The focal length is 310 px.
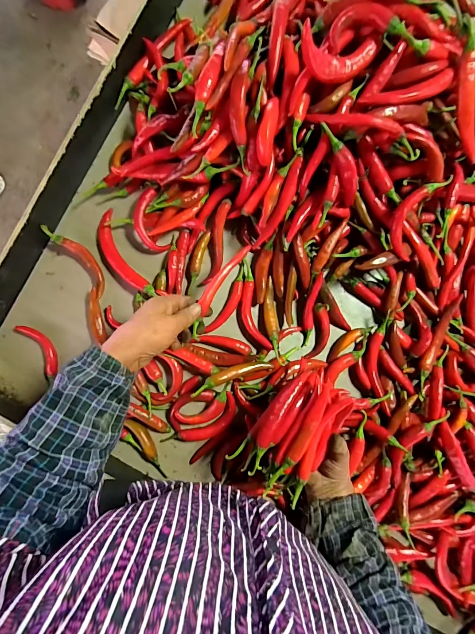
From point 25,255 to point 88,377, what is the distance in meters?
0.27

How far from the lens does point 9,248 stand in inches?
16.64

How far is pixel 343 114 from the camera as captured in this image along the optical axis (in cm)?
36.5

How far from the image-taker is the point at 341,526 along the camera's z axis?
14.94 inches

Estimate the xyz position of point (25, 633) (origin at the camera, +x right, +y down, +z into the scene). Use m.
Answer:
(-0.109, 0.162, 0.161)

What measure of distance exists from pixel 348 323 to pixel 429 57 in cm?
32.8

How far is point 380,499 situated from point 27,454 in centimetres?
45.1

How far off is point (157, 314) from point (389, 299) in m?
0.33

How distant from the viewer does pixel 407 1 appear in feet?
1.12

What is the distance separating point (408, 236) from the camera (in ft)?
1.43

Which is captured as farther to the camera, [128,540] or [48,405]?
[48,405]

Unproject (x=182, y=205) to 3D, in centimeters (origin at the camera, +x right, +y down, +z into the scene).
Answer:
(-7.8, -15.8, 44.2)

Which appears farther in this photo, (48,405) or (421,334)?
(421,334)

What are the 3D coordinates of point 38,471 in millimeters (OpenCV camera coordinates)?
(-178, 138, 281)

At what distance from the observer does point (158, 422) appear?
458 mm

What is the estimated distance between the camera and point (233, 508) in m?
0.33

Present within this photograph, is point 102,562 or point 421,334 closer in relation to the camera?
point 102,562

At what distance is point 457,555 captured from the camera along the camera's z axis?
46.5cm

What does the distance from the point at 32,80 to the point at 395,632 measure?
6.217 ft

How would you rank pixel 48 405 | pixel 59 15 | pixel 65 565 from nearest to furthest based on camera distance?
pixel 65 565, pixel 48 405, pixel 59 15

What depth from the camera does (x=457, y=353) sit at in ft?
1.49

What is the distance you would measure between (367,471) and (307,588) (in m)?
0.23

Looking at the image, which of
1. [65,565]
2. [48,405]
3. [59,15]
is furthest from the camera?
[59,15]
